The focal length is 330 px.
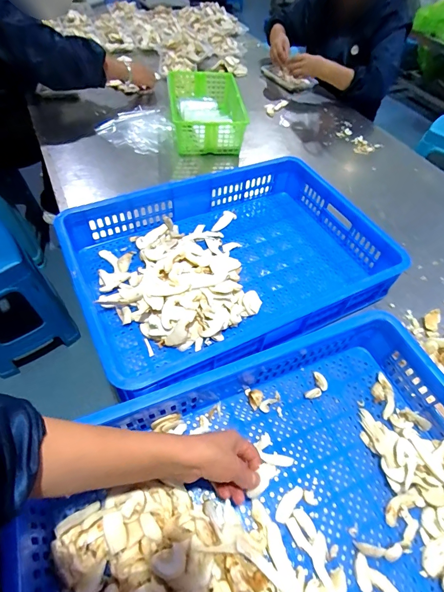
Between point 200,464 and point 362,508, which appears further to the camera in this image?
point 362,508

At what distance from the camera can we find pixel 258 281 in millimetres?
713

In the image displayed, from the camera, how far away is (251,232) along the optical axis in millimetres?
804

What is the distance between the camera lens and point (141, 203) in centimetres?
71.0

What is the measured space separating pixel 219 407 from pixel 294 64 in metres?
1.285

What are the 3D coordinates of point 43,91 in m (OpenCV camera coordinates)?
(-0.574, -0.658, 1.072)

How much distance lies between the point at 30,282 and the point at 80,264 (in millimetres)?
549

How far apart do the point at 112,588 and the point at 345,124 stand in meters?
1.336

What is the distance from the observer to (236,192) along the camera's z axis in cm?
82.9

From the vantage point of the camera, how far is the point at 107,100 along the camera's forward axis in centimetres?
116.9

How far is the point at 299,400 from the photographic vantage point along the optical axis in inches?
21.99

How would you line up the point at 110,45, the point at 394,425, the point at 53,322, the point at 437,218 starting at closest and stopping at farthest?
the point at 394,425, the point at 437,218, the point at 53,322, the point at 110,45

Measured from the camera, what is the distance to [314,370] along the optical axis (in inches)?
23.25

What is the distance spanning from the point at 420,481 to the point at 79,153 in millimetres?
1088

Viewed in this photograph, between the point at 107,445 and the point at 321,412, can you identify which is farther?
the point at 321,412

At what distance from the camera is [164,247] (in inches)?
28.28

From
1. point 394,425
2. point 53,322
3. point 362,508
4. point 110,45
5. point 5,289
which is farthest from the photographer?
point 110,45

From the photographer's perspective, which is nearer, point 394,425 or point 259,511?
point 259,511

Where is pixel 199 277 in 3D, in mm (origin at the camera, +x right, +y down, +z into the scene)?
(-43, -35, 648)

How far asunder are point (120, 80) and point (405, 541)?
1387 mm

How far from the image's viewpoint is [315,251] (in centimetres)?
79.2

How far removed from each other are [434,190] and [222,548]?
1.046 meters

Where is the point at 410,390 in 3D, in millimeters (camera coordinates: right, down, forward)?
(310, 155, 548)
